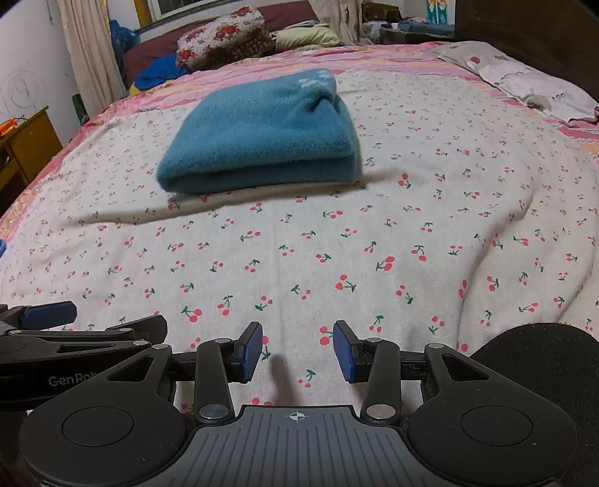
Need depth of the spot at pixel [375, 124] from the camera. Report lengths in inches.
14.7 inches.
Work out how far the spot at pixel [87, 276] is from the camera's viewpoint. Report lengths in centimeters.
25.8 centimeters.
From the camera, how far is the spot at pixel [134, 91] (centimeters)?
155.7 centimeters.
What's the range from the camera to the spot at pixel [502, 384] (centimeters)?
5.4 centimeters.
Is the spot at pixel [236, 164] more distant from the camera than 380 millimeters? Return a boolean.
False
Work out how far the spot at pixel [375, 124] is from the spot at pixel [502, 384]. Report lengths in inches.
15.2 inches.
